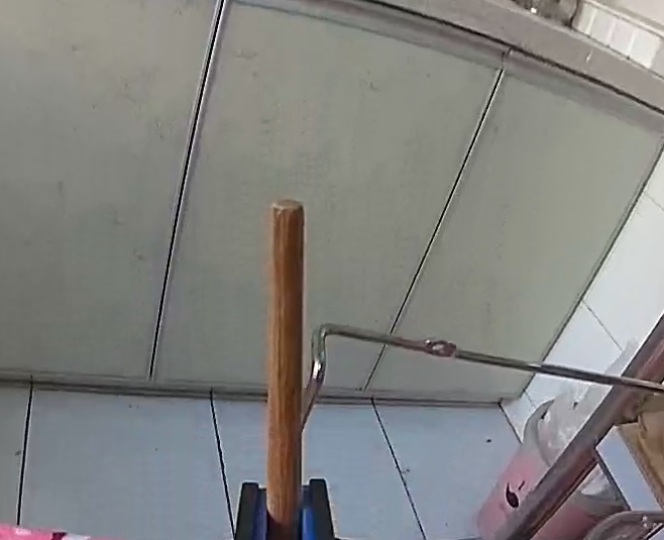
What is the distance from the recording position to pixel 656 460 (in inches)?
19.96

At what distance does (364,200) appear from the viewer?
917 millimetres

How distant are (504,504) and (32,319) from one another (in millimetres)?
836

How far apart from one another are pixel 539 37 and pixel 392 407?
0.772 metres

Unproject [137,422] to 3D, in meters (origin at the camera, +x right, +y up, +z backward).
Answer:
(-0.332, -0.258, -1.007)

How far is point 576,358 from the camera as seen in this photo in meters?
1.157

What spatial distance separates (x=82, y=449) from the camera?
36.22 inches

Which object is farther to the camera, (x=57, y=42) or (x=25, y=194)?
(x=25, y=194)

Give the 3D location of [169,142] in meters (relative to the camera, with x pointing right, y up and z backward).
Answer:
(-0.209, 0.169, -0.784)

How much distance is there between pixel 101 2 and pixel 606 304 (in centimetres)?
98.0

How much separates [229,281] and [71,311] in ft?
0.824

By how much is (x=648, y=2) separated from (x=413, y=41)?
1.988ft

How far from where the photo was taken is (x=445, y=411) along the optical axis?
4.225 feet

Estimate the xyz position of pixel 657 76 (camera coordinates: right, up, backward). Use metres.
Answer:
(0.541, 0.334, -0.902)

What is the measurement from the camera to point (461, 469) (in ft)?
3.819

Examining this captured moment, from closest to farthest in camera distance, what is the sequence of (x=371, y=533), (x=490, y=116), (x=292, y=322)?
(x=292, y=322) → (x=490, y=116) → (x=371, y=533)

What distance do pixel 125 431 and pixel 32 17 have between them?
26.52 inches

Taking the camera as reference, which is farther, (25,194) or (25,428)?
(25,428)

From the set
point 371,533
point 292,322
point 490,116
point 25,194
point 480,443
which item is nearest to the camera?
point 292,322

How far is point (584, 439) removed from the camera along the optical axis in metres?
0.587

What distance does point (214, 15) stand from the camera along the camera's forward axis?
2.307 feet

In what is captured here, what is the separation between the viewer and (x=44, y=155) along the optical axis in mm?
741
